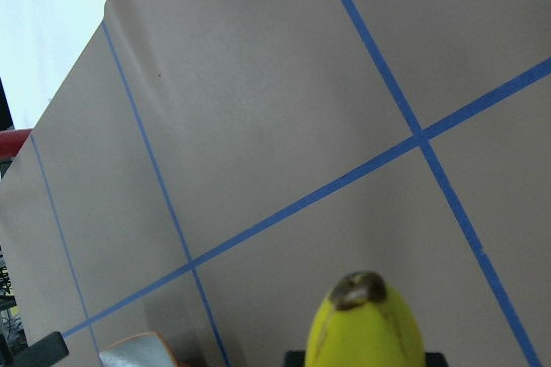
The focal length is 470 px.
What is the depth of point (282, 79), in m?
0.492
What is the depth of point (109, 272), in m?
0.801
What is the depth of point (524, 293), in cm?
35.2
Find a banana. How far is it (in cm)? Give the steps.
Location: (365, 327)
Endpoints: (313, 319), (414, 319)
Size in the image = 414 - 313 = 101 px
True size ≈ 3.1 cm
Depth = focal length · true size / size in the image = 470 · 3.1 / 101 = 14.4 cm
